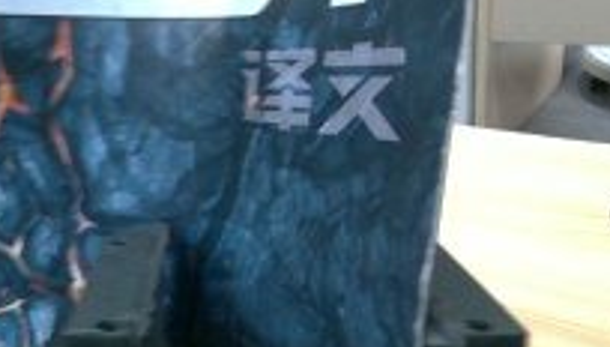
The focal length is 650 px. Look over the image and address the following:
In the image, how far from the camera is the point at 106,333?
2.79 inches

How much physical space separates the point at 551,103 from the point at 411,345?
1.944 m

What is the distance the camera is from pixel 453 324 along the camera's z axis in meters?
0.076

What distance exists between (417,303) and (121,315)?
0.035 meters

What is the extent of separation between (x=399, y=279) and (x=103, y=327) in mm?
35

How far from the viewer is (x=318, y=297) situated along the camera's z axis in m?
0.088

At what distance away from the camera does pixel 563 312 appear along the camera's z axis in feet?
1.037

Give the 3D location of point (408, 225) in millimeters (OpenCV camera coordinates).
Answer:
(12, 6, 78)

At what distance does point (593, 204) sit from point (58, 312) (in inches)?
13.31

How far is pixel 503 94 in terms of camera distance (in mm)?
1686

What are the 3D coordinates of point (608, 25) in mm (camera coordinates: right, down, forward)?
(593, -289, 1425)

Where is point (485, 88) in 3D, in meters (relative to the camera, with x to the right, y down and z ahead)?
(0.406, -0.191, 1.596)

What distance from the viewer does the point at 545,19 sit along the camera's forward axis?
4.874ft

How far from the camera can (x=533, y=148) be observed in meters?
0.473

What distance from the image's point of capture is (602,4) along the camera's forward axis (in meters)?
1.415

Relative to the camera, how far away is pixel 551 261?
1.160 feet
